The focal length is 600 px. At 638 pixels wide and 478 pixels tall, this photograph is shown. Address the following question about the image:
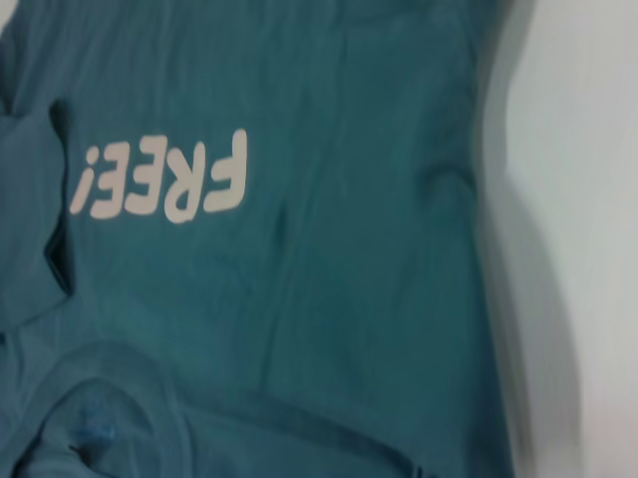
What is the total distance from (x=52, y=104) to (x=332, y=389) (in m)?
0.366

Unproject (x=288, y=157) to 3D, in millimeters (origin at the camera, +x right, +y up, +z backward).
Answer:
(-20, 47, -333)

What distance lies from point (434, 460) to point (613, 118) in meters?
0.151

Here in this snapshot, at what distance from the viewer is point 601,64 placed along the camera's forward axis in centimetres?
24.4

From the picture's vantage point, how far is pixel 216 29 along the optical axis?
1.313 feet

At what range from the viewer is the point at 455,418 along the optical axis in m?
0.239

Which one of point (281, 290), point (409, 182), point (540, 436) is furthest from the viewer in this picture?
point (281, 290)

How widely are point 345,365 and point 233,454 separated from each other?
80 millimetres

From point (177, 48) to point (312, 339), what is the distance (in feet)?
0.796

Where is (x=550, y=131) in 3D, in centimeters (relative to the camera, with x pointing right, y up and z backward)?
(9.3, 4.5, -25.0)

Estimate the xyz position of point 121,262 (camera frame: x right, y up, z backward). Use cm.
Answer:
(-13.5, -1.4, -40.4)

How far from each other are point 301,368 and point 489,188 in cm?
12.2

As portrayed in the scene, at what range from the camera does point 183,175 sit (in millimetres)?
387

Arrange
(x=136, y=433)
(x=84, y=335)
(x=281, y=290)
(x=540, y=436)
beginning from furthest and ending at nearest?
1. (x=84, y=335)
2. (x=136, y=433)
3. (x=281, y=290)
4. (x=540, y=436)

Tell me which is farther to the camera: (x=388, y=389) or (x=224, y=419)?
(x=224, y=419)

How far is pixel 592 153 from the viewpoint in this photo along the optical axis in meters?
0.238

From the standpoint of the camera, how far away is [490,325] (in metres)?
0.242

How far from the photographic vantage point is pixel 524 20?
26.8cm

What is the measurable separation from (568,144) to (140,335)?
0.870 feet

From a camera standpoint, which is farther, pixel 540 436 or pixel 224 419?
pixel 224 419

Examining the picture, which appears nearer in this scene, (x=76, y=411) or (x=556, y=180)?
(x=556, y=180)

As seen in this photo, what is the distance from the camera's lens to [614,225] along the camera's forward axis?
22.8cm

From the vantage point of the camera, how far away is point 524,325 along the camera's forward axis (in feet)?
0.791
